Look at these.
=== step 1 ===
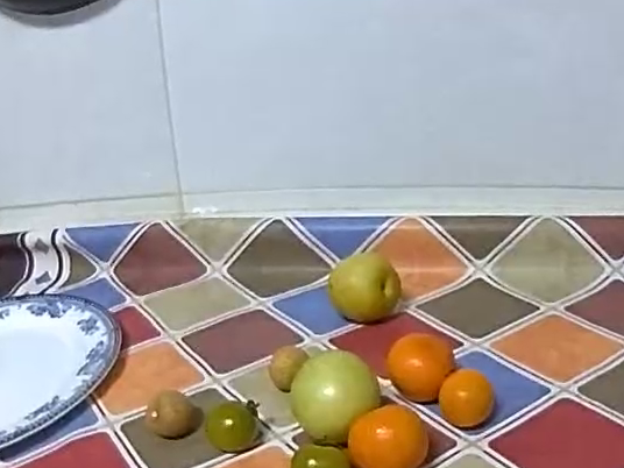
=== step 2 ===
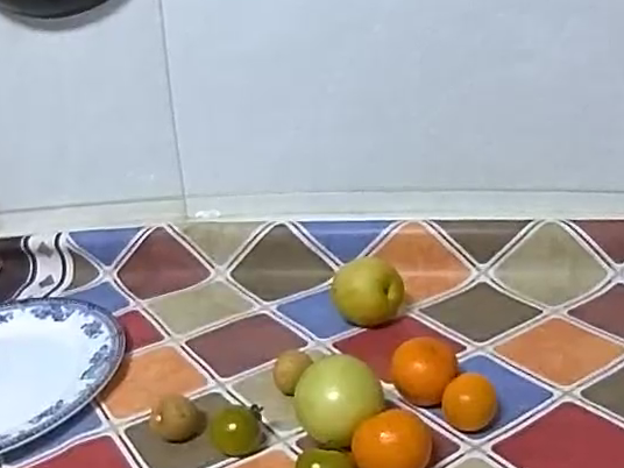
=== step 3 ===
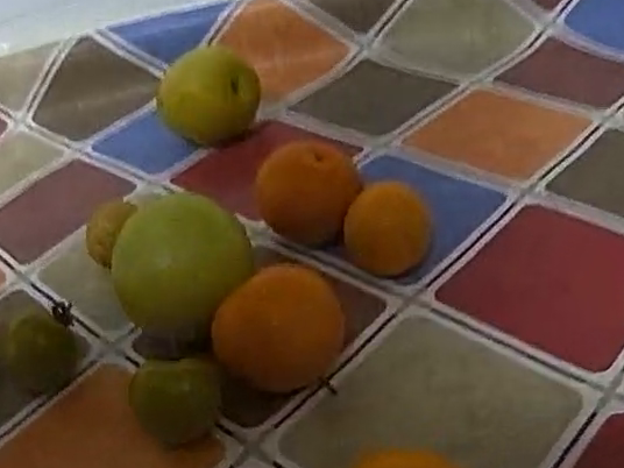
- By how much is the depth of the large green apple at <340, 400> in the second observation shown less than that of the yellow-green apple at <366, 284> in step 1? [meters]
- 0.115 m
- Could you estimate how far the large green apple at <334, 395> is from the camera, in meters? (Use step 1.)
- 0.370 m
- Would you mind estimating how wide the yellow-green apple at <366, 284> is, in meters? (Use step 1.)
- 0.050 m
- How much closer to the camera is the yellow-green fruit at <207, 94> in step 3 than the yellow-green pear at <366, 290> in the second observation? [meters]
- 0.177 m
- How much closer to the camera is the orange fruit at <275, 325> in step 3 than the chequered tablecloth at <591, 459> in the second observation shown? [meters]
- 0.172 m
